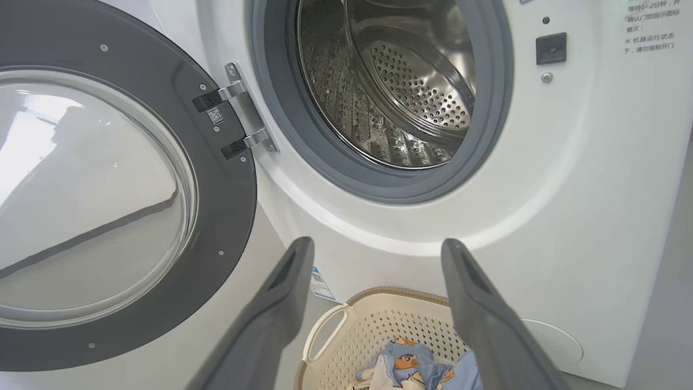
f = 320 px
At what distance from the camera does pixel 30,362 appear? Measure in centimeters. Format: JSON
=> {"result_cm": 42.1}
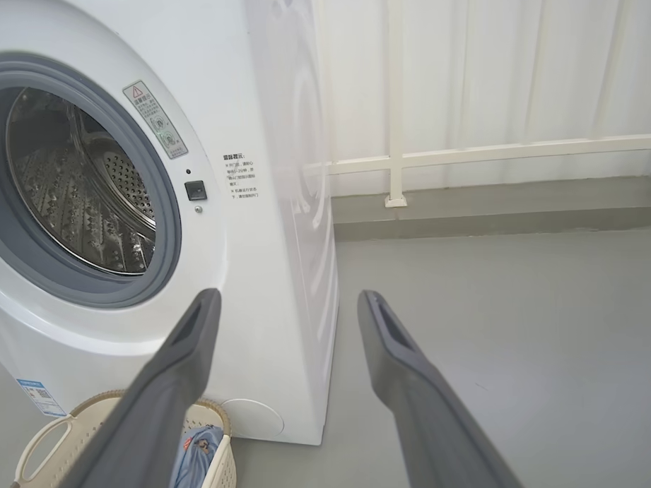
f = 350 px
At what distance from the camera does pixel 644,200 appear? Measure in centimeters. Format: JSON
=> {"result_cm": 118.3}
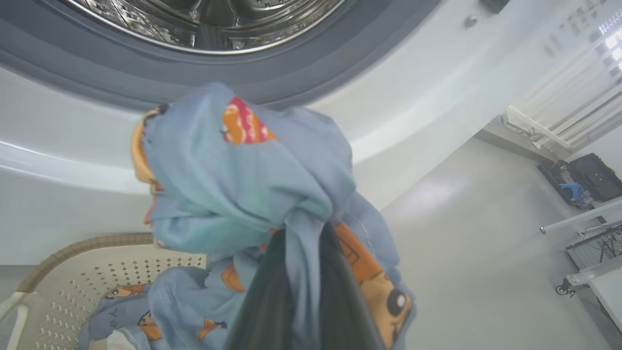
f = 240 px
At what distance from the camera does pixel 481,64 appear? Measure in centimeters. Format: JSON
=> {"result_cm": 19.9}
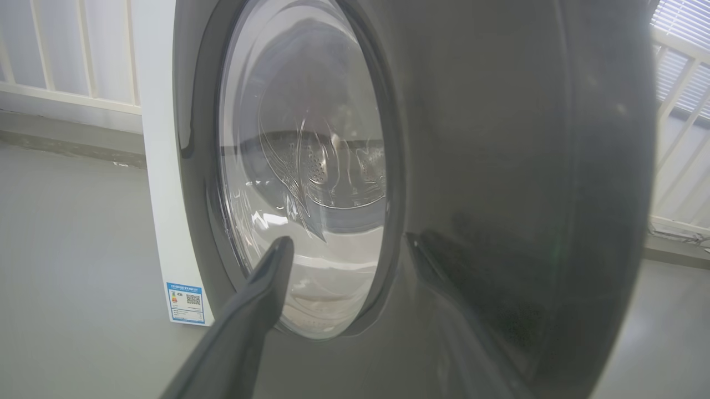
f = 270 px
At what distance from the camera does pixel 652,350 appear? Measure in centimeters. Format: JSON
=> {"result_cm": 88.8}
